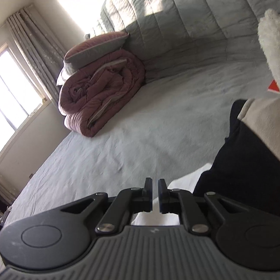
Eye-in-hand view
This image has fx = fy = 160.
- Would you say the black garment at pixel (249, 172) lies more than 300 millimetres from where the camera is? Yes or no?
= No.
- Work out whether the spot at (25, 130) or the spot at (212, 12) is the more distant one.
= spot at (25, 130)
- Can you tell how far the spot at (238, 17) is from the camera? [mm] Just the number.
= 318
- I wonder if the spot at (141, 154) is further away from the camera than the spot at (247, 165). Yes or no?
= Yes.
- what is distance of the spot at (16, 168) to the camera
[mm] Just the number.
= 1878
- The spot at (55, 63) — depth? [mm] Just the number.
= 1920
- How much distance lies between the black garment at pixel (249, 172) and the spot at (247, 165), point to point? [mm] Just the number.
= 8
